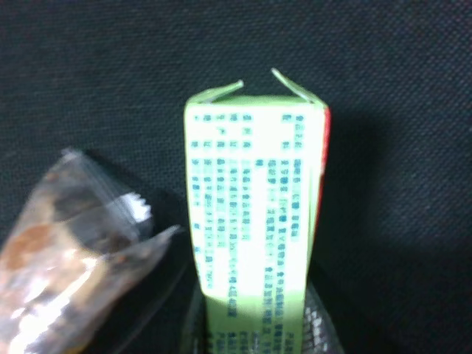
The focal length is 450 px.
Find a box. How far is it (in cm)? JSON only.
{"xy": [251, 192], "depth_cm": 8.9}
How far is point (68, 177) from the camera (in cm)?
14.2
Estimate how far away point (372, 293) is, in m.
0.159
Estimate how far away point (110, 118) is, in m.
0.158
